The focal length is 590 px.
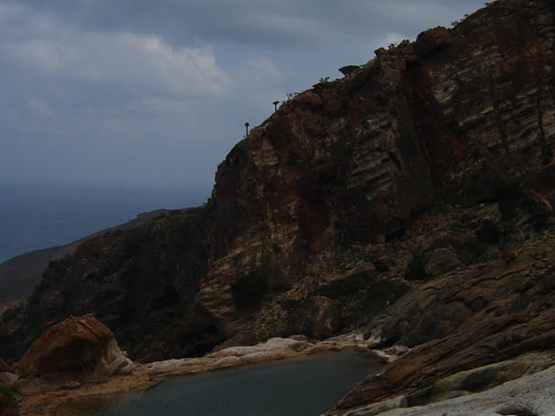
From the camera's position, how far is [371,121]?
133 feet

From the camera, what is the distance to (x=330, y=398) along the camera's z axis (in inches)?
865

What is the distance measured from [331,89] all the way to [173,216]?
27717 mm

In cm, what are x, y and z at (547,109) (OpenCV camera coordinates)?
(1714, -627, 3800)

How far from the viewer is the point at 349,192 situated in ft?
133

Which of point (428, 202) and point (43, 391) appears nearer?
point (43, 391)

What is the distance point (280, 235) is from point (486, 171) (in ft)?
46.1

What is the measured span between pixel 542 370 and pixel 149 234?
50220mm

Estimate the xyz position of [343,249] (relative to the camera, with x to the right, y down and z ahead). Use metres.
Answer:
(4.42, 2.81, 40.00)

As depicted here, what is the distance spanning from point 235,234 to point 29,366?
1850cm

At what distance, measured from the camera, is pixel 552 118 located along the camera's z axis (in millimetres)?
37742

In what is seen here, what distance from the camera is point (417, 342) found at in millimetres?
25019

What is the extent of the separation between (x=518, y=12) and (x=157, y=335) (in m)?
35.6

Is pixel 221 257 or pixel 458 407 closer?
pixel 458 407

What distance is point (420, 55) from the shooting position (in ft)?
136

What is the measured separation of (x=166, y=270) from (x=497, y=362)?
42030 millimetres

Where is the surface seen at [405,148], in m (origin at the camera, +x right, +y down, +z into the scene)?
(8.65, -3.98, 40.14)

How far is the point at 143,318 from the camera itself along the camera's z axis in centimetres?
5347

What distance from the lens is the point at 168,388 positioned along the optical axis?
84.6 ft

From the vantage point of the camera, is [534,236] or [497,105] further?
[497,105]

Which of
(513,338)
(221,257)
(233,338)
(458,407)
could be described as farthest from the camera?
(221,257)

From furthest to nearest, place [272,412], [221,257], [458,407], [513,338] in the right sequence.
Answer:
[221,257], [272,412], [513,338], [458,407]

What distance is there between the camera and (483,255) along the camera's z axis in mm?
31709
